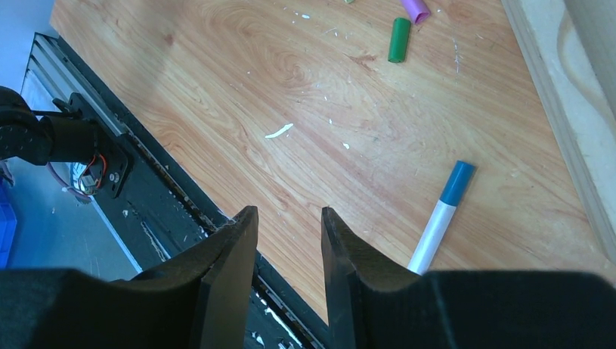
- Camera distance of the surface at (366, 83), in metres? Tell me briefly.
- 0.263m or so.
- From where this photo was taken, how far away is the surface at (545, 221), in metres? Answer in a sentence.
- That's 0.203m.
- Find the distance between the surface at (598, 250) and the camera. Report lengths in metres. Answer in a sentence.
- The camera is 0.191m from the surface at (598, 250).
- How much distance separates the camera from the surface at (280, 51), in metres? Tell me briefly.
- Close to 0.307m.
